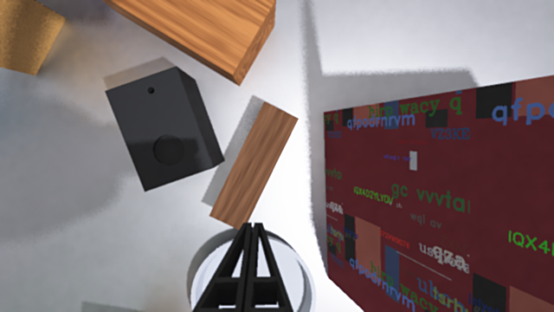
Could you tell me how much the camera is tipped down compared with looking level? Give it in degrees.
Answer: 85 deg.
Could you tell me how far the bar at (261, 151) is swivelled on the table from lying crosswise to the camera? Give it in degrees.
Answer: 64 deg.
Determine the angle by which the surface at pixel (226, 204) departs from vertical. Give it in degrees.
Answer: 90 deg.
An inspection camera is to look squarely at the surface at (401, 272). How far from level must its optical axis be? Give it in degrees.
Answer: 17 deg.
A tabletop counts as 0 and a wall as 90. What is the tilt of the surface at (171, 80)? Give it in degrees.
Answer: 0 deg.
